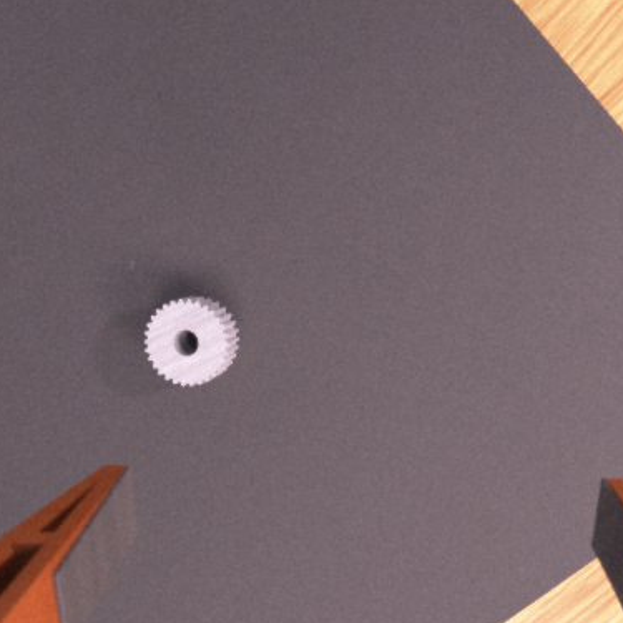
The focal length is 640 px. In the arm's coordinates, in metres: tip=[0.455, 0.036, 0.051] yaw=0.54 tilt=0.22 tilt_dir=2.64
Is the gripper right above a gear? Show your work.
Gear: at (176, 344)
Spot straight below the gripper: (397, 395)
Gap right in the image ≈ -0.082 m
Gap up in the image ≈ 0.017 m
Image right, in the arm's axes = (cos(yaw), sin(yaw)) = (cos(0.54), sin(0.54)) = (0.858, 0.514)
Image up, in the arm's axes = (-sin(yaw), cos(yaw)) = (-0.514, 0.858)
Move = gap right * image right + gap up * image up = -0.082 * (0.858, 0.514) + 0.017 * (-0.514, 0.858) = (-0.079, -0.028) m
New position = tip + move = (0.455, 0.036) + (-0.079, -0.028) = (0.376, 0.008) m
Distance to move = sqrt((-0.079)^2 + (-0.028)^2) = 0.084 m
Lined up (within 0.02 m)? 0.084 >= 0.02, so no
